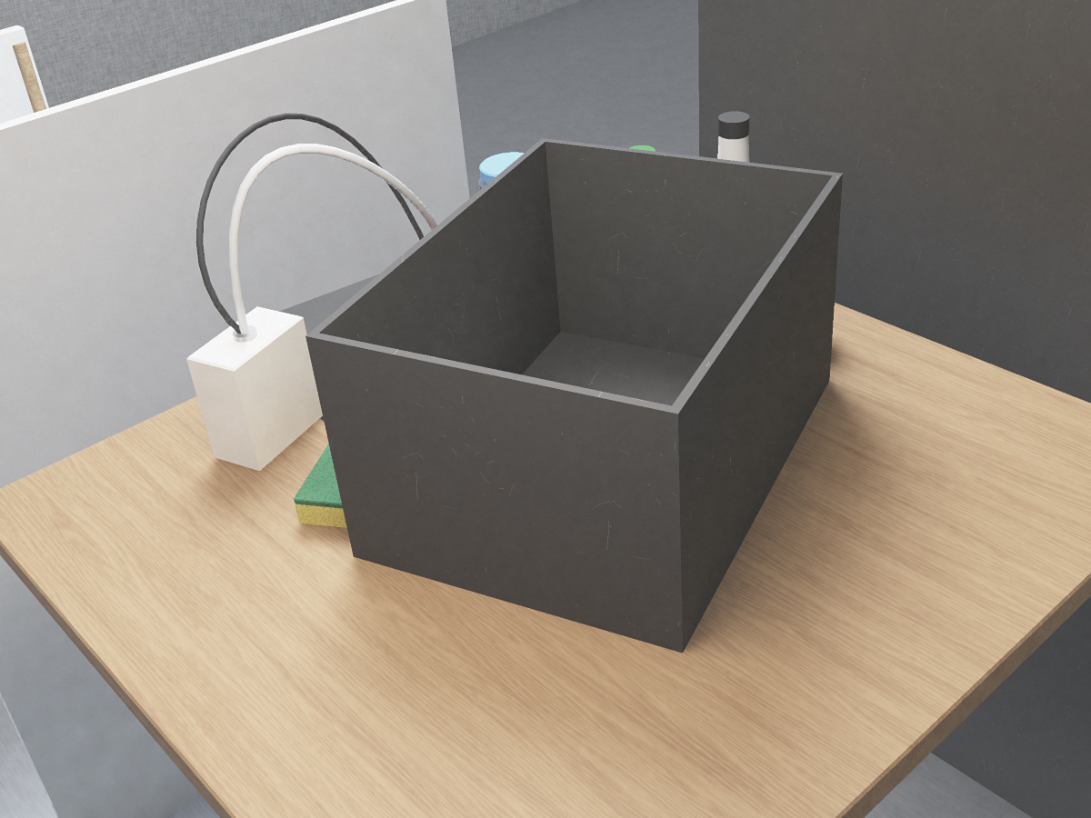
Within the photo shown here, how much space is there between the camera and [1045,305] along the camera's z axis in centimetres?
138.8

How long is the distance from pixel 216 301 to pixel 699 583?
512mm

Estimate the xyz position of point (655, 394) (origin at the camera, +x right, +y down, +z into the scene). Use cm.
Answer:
(10.8, -1.5, 121.7)

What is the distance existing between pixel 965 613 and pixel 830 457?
21.6cm

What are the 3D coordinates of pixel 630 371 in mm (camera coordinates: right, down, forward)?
(87, -38, 1254)

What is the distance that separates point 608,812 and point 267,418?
52.3 cm

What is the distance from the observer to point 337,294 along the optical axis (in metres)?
1.447

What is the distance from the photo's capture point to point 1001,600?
0.950 m

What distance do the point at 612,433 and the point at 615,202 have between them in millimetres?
430

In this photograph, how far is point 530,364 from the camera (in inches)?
50.31

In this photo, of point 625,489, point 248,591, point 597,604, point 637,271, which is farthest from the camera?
point 637,271

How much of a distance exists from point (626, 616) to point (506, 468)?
0.148m

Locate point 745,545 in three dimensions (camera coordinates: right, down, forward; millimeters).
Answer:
(166, 114, 1025)

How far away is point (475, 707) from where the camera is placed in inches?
35.48

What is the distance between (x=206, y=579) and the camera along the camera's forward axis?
3.420ft

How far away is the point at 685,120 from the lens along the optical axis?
406.1cm

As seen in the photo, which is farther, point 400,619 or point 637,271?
point 637,271

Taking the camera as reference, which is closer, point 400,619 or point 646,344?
point 400,619

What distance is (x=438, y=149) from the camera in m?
1.744

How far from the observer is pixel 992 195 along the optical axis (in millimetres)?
1379

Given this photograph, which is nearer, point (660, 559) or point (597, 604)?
point (660, 559)

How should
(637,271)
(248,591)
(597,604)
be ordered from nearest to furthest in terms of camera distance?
1. (597,604)
2. (248,591)
3. (637,271)

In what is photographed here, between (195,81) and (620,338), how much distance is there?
607 millimetres
